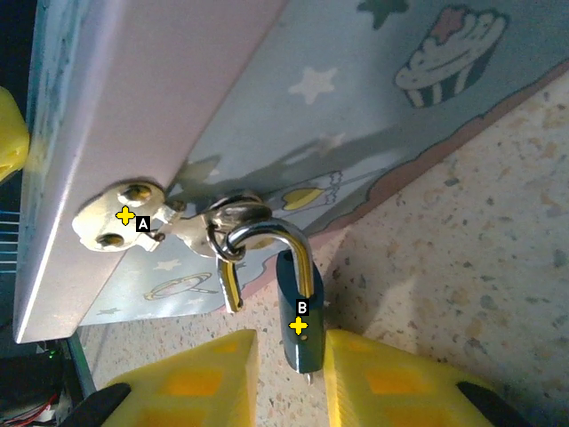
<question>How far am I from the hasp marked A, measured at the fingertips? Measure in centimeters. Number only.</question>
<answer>5.6</answer>
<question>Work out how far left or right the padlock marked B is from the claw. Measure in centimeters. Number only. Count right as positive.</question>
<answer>0.2</answer>
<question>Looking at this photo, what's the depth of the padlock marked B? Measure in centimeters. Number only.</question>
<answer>9.0</answer>
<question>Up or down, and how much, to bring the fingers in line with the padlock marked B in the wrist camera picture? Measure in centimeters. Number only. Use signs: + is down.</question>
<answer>-0.7</answer>
